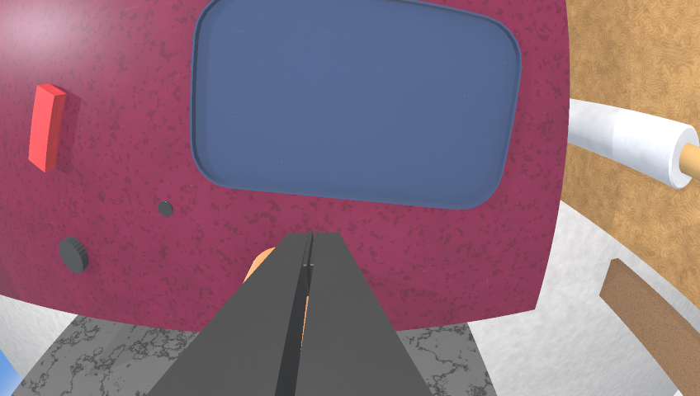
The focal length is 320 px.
Operator: From the wrist cam's point of view, where is the tray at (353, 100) relative to the gripper's aim, horizontally and vertically? Use a full sentence.
Robot: For a straight-on approach to the tray, shift the end effector 18 millimeters right and 28 millimeters up.
Operator: How far ahead along the tool axis is the cap at (73, 254) from the TCP? Use a full sentence.
Robot: Along the tool axis, the cap at (73, 254) sits beyond the tool tip by 176 millimeters.
Operator: To have my jaws aim straight at the block, which way in my camera view: up or down? Use a full sentence.
Robot: For the fingers to point right at the block, the wrist-cam view says move up.
